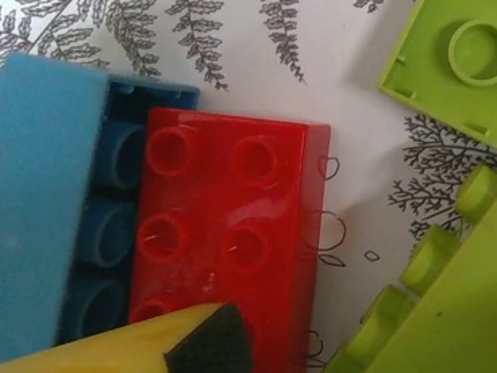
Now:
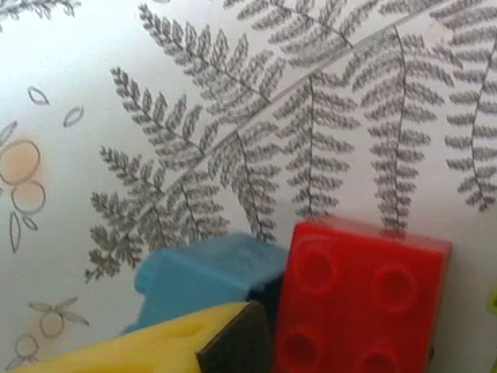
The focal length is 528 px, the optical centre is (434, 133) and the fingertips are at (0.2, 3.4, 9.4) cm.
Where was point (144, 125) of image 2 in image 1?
out of view
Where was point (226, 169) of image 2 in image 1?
[97, 8]
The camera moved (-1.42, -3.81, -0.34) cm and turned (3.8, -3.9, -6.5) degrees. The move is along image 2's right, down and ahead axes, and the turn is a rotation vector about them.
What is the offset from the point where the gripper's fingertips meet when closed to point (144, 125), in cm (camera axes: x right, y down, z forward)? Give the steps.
Match in image 1: out of view, so can't triangulate
Estimated depth ≈ 13.5 cm
Right of the camera = (x - centre x) * depth / focal length = (144 - 434) * 13.5 / 528 = -7.4 cm
Down from the camera = (y - centre y) * depth / focal length = (125 - 133) * 13.5 / 528 = -0.2 cm
Offset = (right, down, depth) - fingertips = (-7.4, -0.2, 13.5) - (0.2, 3.4, 9.4) = (-7.6, -3.6, 4.1) cm
Would closing now pinch that exact spot? no
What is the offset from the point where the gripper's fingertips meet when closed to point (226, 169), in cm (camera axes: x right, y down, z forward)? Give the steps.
Match in image 1: (97, 8)
Lens distortion: small
Without the rotation = (97, 8) rotated by (-3.8, 3.9, 6.5) degrees = (163, 15)
Disparity in y = 15 - 169 = -154 px
Pixels from centre = 15 - 133 = -118 px
Depth = (focal length * move down - pixels from centre * move ahead) / disparity = (528 * (-3.81) - (-118) * (-0.34)) / (-154) = (-2011.68 - 40.12) / (-154) = -2051.8 / (-154) = 13.3 cm
Right of the camera = (x - centre x) * depth / focal length = (226 - 434) * 13.3 / 528 = -5.2 cm
Down from the camera = (y - centre y) * depth / focal length = (169 - 133) * 13.3 / 528 = 0.9 cm
Offset = (right, down, depth) - fingertips = (-5.2, 0.9, 13.3) - (0.2, 3.4, 9.4) = (-5.4, -2.5, 3.9) cm
Would closing now pinch that exact spot? no
